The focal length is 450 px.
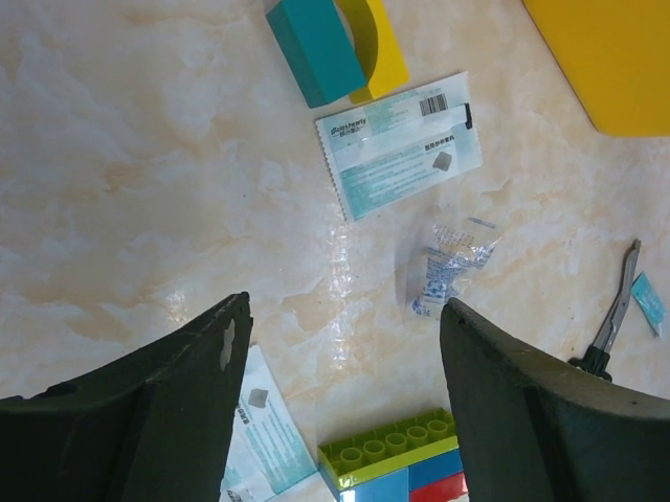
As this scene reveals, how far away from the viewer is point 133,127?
0.211m

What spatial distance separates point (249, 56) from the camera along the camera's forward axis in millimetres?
226

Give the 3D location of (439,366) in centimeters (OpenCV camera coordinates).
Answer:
(7.2, 8.0, 31.3)

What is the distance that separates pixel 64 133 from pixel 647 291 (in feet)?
1.467

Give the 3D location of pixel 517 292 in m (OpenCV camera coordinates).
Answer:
(0.135, 0.030, 0.331)

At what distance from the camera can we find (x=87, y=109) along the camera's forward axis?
0.662 feet

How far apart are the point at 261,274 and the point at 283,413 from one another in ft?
0.281

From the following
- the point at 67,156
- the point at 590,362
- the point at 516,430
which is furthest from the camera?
the point at 590,362

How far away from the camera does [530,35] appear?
294mm

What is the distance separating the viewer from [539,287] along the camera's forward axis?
34.0 cm

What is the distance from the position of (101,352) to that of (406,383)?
0.186m

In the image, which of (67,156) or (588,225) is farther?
(588,225)

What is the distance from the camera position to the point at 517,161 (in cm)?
30.8

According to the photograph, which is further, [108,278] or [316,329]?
[316,329]

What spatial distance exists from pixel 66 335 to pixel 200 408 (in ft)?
0.494

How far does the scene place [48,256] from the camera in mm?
206

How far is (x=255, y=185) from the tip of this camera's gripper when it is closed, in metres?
0.113

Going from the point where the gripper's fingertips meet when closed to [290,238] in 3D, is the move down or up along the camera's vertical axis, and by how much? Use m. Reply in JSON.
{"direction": "up", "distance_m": 0.026}

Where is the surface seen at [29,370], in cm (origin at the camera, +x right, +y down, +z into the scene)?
(-14.2, 5.6, 21.1)

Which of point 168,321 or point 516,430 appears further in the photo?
point 168,321

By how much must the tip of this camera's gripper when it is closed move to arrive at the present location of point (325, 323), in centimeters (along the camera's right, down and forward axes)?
(-0.8, 2.4, 12.1)

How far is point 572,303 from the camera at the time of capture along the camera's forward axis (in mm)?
358

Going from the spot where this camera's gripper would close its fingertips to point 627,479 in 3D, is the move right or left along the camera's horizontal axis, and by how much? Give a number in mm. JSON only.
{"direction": "right", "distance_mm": 34}

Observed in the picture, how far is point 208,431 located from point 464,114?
0.242 metres

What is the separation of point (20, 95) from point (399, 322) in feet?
0.757

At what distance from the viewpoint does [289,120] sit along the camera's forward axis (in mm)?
240

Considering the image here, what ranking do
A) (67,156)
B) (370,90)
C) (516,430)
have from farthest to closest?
1. (370,90)
2. (67,156)
3. (516,430)
